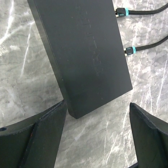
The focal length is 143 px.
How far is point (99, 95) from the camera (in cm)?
18.7
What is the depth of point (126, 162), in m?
0.261
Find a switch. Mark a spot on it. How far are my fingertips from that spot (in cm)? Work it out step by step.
Where the fingertips would meet: at (97, 105), depth: about 14.9 cm
Switch: at (86, 51), depth: about 17.1 cm
Forward = object depth - fingertip depth = 17.1 - 14.9 = 2.2 cm
Right of the fingertips: about -1.5 cm
Down from the fingertips: about -6.2 cm
Distance = sqrt(forward^2 + right^2 + down^2) = sqrt(2.2^2 + (-1.5)^2 + (-6.2)^2) = 6.7 cm
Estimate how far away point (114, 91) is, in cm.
20.0
